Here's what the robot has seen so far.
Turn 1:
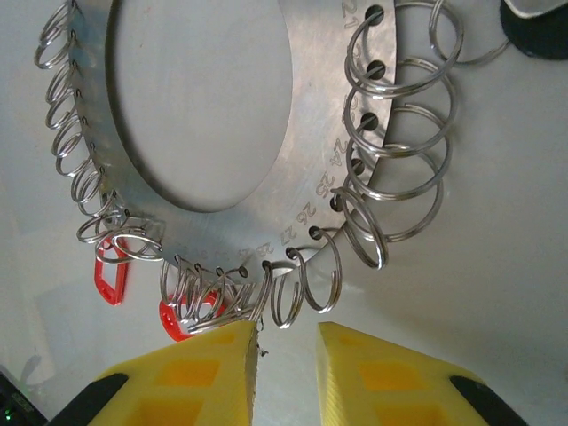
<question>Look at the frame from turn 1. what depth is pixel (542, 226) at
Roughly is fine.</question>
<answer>73 mm.</answer>
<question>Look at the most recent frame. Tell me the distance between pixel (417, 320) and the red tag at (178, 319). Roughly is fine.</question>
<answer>95 mm.</answer>
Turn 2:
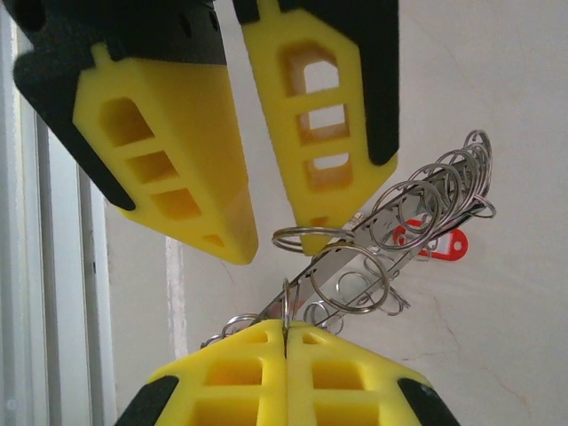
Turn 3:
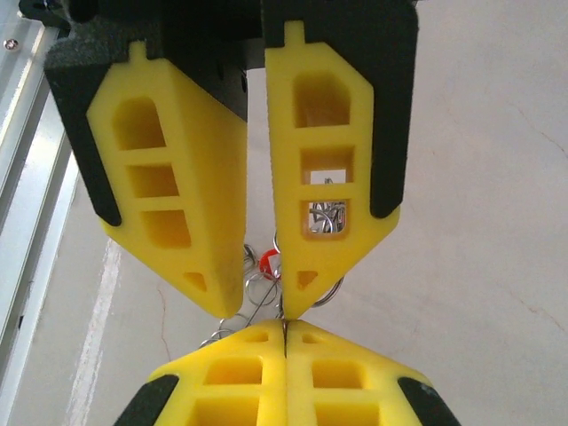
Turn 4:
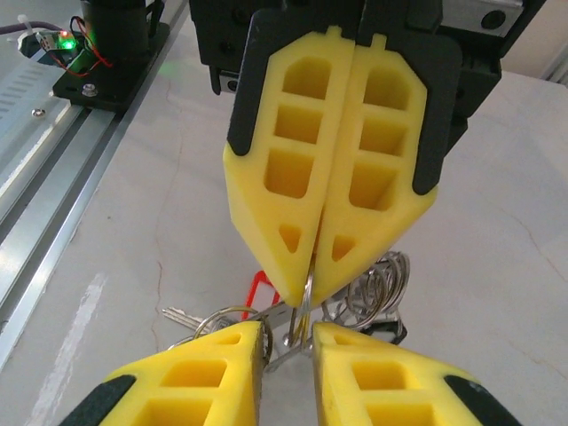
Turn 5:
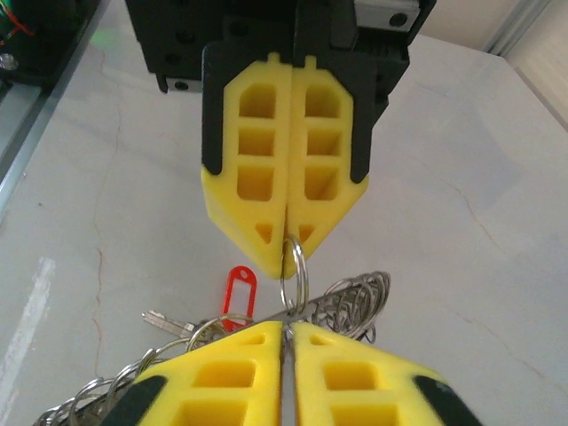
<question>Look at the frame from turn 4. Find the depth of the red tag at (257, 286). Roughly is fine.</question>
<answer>247 mm.</answer>
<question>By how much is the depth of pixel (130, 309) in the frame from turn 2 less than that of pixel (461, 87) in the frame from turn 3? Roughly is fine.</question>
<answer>91 mm.</answer>
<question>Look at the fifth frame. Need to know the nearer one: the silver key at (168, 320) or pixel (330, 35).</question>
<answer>Pixel (330, 35).</answer>
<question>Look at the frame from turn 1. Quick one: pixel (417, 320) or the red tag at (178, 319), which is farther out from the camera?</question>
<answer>The red tag at (178, 319).</answer>
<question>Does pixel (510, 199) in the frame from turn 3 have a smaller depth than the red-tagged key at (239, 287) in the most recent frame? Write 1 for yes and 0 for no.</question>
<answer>0</answer>
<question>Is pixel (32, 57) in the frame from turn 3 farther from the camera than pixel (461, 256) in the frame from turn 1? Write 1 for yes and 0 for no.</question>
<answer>1</answer>
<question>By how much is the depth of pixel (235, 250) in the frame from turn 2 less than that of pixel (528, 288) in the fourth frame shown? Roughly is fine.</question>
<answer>208 mm.</answer>
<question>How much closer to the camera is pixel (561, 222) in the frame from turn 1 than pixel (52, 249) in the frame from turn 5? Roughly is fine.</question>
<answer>155 mm.</answer>
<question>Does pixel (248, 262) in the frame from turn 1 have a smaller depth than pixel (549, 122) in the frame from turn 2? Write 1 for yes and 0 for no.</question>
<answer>1</answer>
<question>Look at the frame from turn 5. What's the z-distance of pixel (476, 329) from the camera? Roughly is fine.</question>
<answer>280 mm.</answer>
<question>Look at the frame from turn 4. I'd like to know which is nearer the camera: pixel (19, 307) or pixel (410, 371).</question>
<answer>Pixel (410, 371).</answer>
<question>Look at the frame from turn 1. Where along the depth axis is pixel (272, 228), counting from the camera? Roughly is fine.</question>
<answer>114 mm.</answer>
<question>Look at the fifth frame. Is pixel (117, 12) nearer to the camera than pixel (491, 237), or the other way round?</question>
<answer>Pixel (491, 237).</answer>
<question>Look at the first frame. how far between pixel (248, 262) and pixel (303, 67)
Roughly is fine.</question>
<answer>66 mm.</answer>
